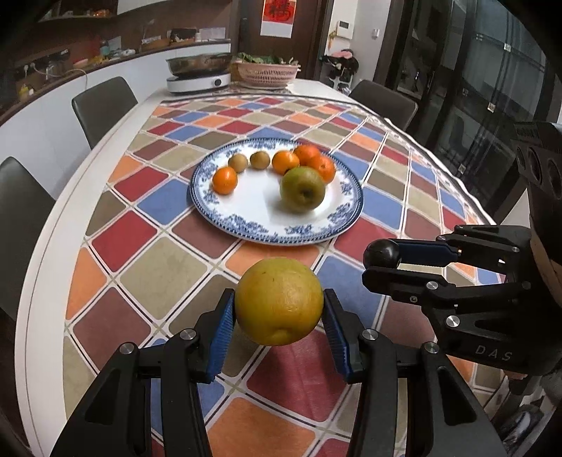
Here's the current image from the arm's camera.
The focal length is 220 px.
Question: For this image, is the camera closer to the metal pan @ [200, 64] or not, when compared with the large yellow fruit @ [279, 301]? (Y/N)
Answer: N

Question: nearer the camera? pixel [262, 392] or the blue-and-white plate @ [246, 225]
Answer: Pixel [262, 392] is nearer.

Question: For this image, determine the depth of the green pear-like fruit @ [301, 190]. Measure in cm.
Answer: Roughly 21.5 centimeters.

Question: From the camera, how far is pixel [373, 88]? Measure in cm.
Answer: About 71.5 centimeters from the camera.

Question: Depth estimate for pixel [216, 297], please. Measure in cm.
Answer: About 17.1 centimeters from the camera.

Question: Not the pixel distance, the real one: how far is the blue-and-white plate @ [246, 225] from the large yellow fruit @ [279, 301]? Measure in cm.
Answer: Straight line: 12.5 centimeters.

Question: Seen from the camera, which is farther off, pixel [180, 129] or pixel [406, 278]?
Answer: Farther: pixel [180, 129]

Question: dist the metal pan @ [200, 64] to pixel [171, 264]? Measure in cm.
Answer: My estimate is 71.3 centimeters.

